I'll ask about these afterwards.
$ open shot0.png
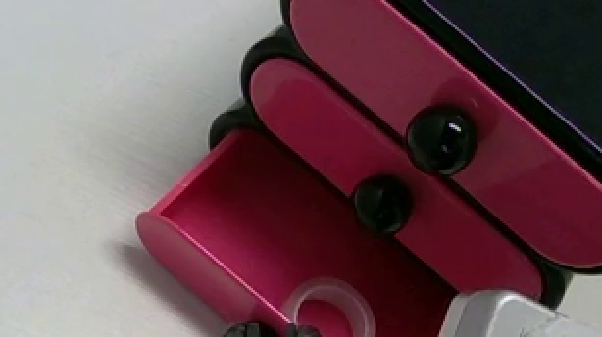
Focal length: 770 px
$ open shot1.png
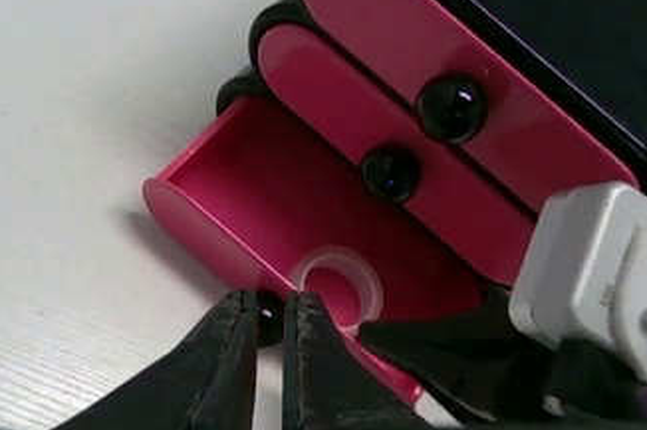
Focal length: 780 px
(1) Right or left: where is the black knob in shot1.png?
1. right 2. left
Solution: 1
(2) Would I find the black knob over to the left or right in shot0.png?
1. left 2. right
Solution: 2
